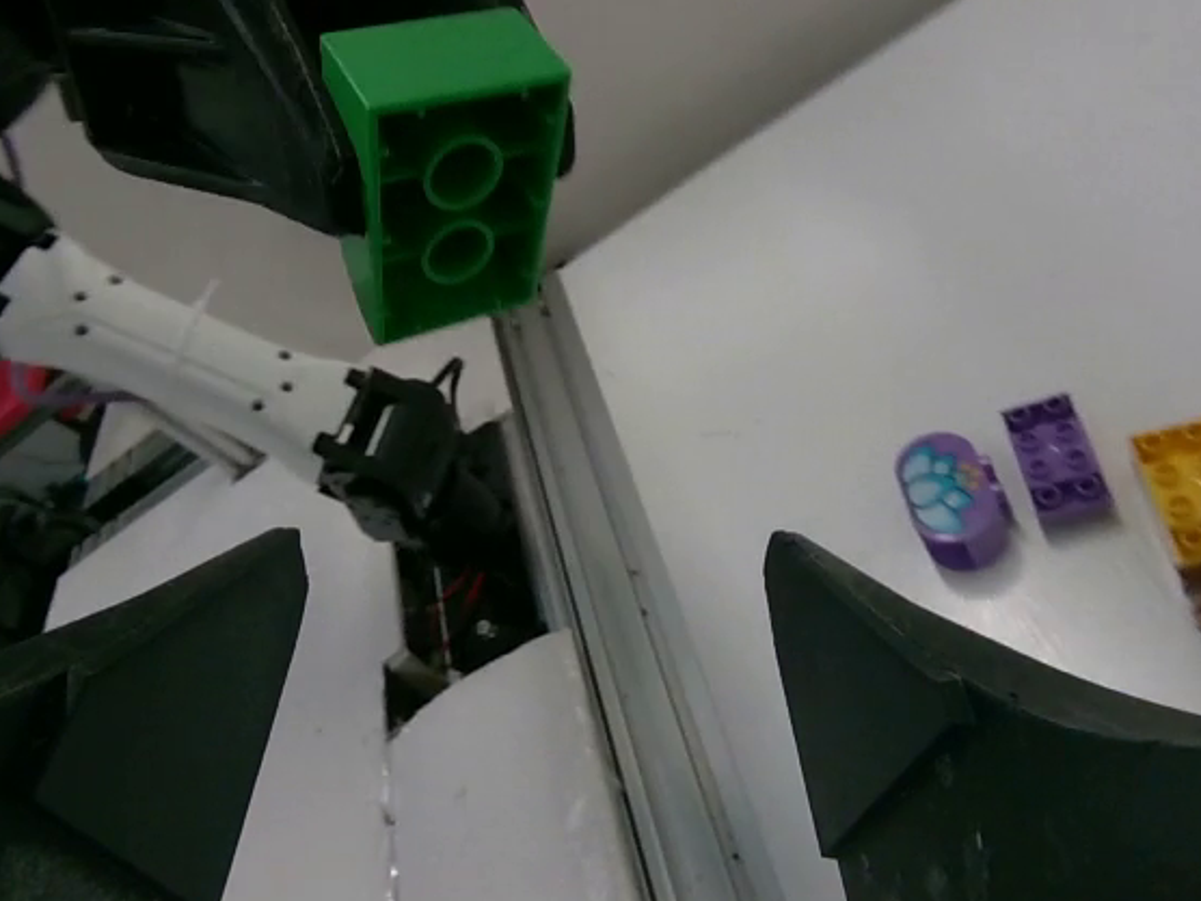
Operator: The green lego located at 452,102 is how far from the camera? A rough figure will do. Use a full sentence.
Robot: The green lego located at 452,102 has a depth from the camera of 12 centimetres.
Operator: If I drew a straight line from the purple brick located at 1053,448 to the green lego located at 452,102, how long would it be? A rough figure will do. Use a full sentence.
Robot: The distance of the purple brick located at 1053,448 from the green lego located at 452,102 is about 37 centimetres.
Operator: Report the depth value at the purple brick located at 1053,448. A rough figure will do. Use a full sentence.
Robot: The camera sees the purple brick located at 1053,448 at a depth of 40 centimetres.
